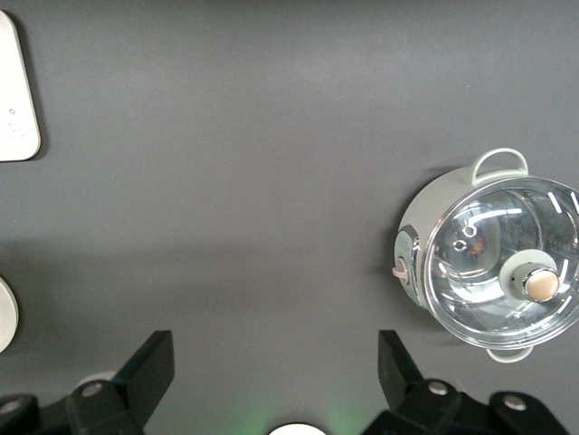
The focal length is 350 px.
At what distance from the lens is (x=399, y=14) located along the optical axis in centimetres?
51.2

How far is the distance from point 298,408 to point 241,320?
213mm

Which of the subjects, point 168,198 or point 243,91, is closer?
point 243,91

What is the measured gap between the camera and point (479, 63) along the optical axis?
52.6 cm

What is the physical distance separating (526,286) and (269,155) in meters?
0.393

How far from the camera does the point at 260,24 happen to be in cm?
51.7

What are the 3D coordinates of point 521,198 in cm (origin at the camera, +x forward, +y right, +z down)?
(48.7, 32.2, -2.9)

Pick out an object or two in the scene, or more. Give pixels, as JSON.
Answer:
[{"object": "pot", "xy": [493, 263]}]

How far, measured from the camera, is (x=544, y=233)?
0.518 m

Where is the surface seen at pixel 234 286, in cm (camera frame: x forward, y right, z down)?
(61.3, -10.0, 11.9)

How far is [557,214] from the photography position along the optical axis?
1.610ft

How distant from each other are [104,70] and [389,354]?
0.588m

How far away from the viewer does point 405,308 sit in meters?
0.620

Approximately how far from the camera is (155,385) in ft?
0.438

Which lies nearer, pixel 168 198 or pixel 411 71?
pixel 411 71

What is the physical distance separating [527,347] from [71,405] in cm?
58.4

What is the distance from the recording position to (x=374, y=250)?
596 mm

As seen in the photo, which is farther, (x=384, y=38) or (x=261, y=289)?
(x=261, y=289)
